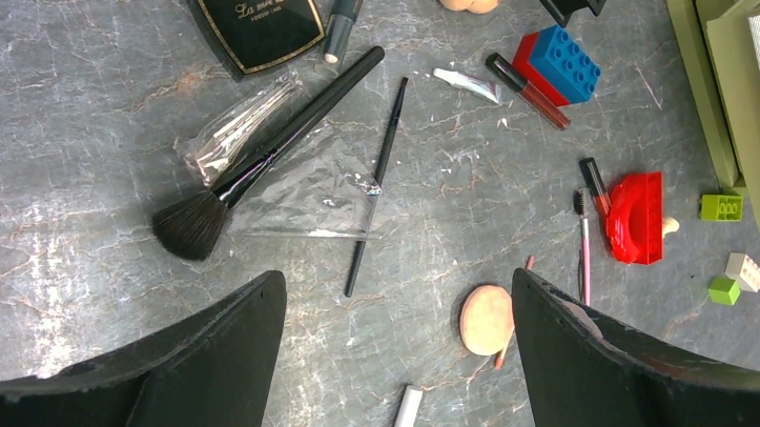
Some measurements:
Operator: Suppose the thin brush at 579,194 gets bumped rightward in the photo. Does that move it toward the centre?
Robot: No.
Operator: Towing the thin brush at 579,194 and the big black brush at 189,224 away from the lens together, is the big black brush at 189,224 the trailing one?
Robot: Yes.
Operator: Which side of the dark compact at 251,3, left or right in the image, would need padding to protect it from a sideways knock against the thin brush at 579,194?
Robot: Right.
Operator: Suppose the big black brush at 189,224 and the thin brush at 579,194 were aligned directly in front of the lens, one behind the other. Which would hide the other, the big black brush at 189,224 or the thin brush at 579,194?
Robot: The big black brush.
